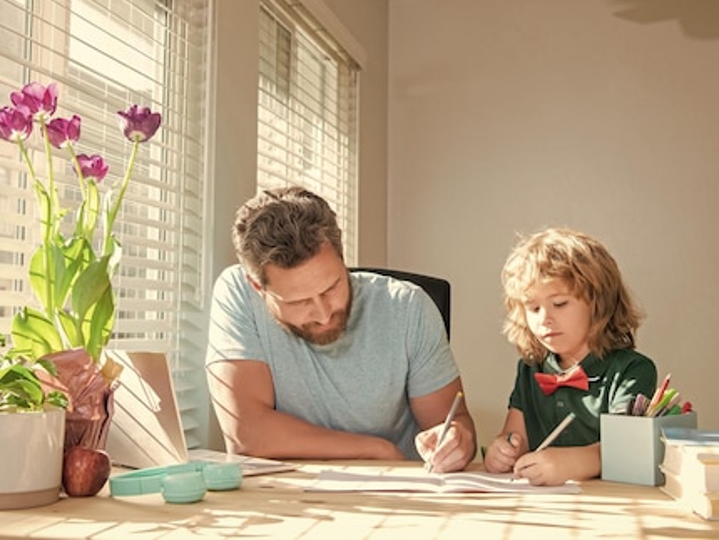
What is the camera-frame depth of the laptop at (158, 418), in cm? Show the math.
Edge pixels: (108, 455), (293, 465)
Real size across the line of sight ≈ 29.4 cm
Size in the image = √((293 − 108)² + (465 − 455)²) = 185 px
Focal length ≈ 990 px
Depth = focal length × real size ÷ size in the image = 990 × 29.4 ÷ 185 = 157.3 cm
